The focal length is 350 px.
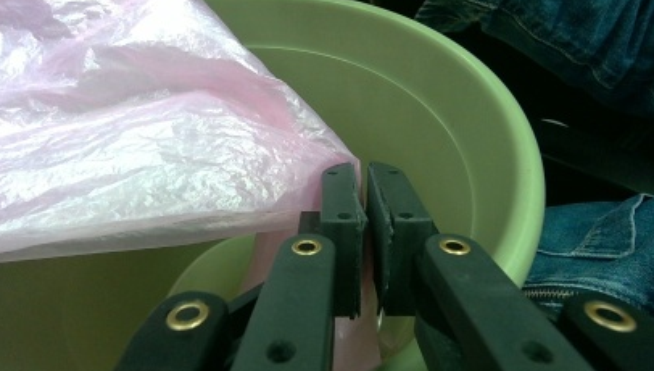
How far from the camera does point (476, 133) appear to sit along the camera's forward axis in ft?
0.458

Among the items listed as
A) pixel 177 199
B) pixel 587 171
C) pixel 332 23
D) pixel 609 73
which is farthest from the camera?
pixel 587 171

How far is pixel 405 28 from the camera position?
6.72 inches

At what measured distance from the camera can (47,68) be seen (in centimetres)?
13.7

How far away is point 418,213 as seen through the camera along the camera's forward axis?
3.23 inches

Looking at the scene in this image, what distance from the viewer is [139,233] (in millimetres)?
101

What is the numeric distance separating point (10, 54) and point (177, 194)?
0.106 meters

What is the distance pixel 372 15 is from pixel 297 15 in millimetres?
44

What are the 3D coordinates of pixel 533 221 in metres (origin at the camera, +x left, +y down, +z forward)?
(-0.058, 0.010, 0.096)

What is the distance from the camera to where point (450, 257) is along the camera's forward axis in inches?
2.64

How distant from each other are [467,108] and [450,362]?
0.362 feet

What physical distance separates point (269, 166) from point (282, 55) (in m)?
0.114

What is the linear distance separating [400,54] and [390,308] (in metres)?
0.136

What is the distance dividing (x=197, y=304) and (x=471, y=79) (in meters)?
0.132

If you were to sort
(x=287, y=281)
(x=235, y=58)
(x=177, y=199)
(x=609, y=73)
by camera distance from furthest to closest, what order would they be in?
(x=609, y=73) > (x=235, y=58) > (x=177, y=199) > (x=287, y=281)

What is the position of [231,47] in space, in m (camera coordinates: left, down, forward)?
(0.040, -0.058, 0.148)

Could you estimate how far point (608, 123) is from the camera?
44.9 cm

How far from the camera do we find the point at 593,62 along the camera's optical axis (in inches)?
13.30

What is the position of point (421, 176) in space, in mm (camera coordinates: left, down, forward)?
(-48, -5, 179)

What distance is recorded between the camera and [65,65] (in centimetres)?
13.7

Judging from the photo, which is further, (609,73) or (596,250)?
(609,73)

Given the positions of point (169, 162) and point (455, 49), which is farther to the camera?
point (455, 49)
